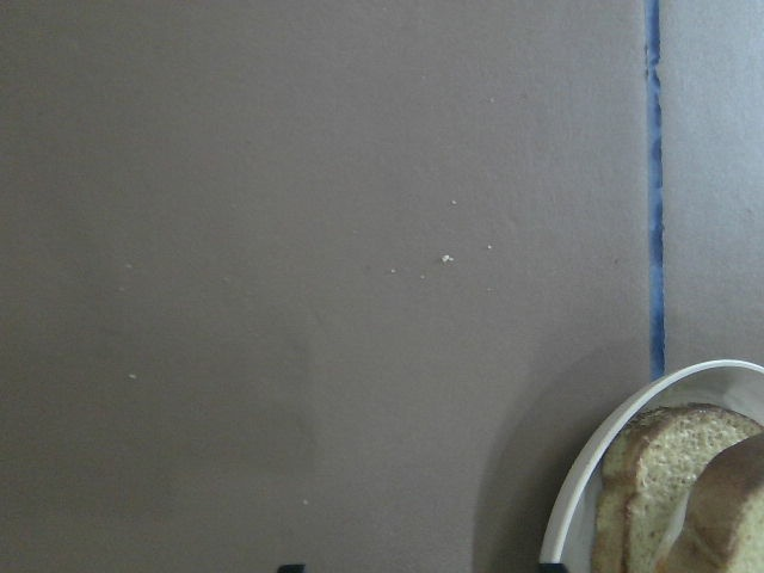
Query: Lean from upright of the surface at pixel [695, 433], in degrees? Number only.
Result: 88
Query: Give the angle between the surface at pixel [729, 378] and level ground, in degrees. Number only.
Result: 51
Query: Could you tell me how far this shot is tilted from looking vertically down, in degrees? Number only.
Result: 23
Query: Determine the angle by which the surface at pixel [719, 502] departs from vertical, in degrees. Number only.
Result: 23
